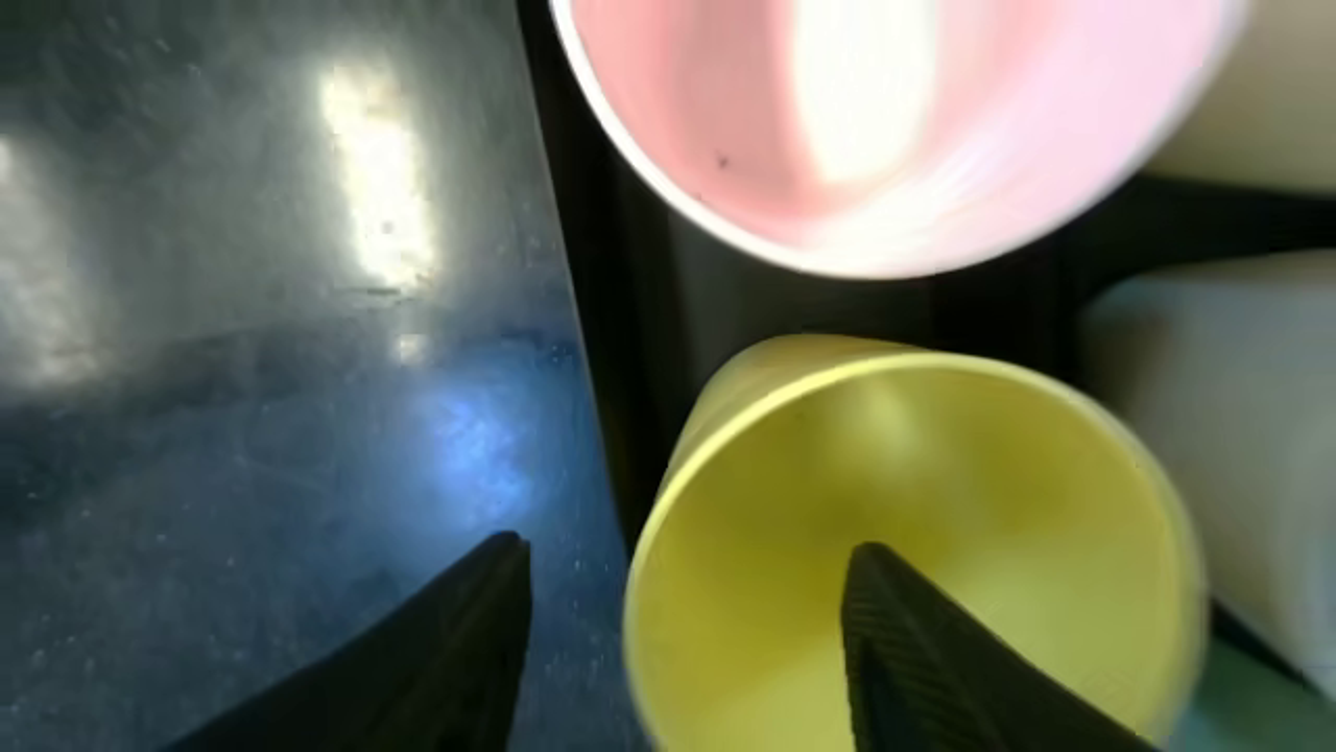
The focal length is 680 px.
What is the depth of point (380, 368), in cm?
17.5
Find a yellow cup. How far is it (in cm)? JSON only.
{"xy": [861, 439], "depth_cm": 15.8}
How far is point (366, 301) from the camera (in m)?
0.17
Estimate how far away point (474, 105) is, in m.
0.16
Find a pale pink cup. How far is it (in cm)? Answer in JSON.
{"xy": [879, 136], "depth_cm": 15.8}
